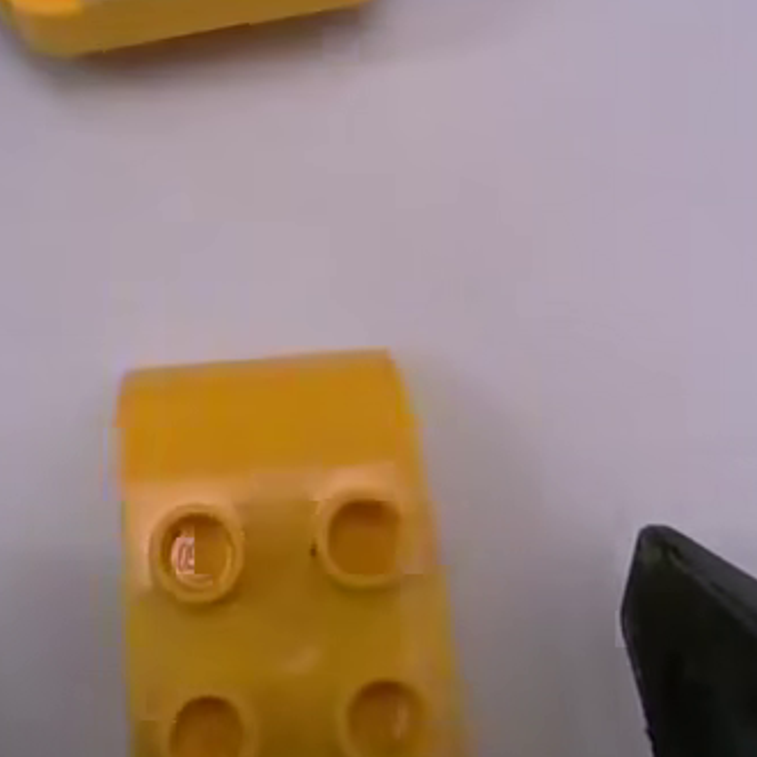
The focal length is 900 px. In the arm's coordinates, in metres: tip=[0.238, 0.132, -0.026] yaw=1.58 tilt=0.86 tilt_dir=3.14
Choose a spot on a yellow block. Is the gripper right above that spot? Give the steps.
Yellow block: at (282, 577)
Going straight down, the gripper lands at: (258, 584)
Offset right in the image ≈ 0.002 m
Offset up in the image ≈ 0.000 m
Image right, in the arm's axes = (cos(yaw), sin(yaw)) = (cos(1.58), sin(1.58)) = (-0.009, 1.000)
Image up, in the arm's axes = (-sin(yaw), cos(yaw)) = (-1.000, -0.009)
Move = offset right · image right + offset up · image up = 0.002 · (-0.009, 1.000) + 0.000 · (-1.000, -0.009) = (0.000, 0.002) m
Goal = tip + move = (0.238, 0.132) + (0.000, 0.002) = (0.238, 0.134) m
Distance to move = √(0.000² + 0.002²) = 0.002 m
Lined up (within 0.02 m)? 0.002 < 0.02, so yes
